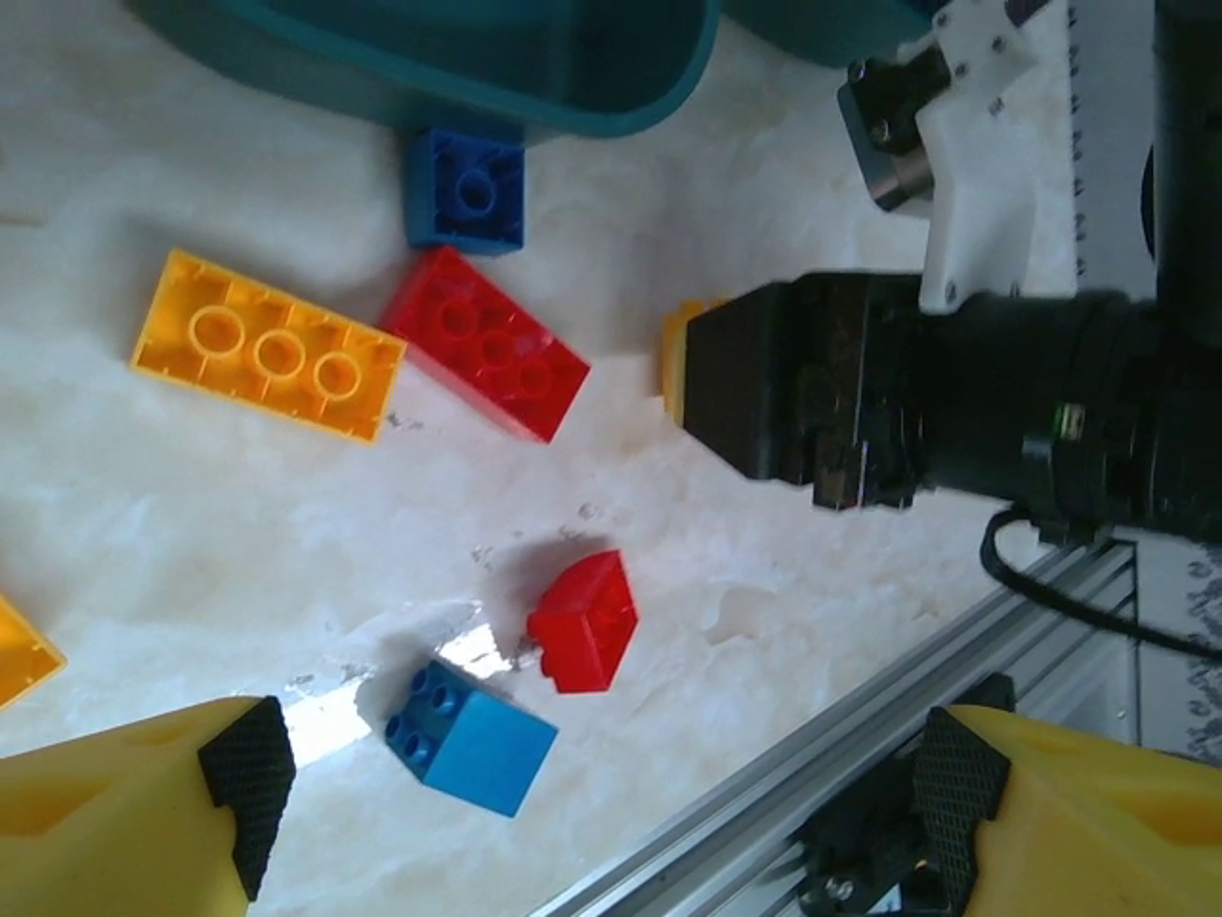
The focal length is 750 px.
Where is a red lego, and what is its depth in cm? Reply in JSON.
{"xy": [468, 335], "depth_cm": 23.1}
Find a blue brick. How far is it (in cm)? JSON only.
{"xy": [468, 744], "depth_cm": 23.0}
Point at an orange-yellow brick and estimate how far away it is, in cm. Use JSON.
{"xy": [226, 335], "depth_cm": 19.4}
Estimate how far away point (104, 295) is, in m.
0.194
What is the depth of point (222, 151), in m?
0.207
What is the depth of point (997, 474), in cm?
19.1
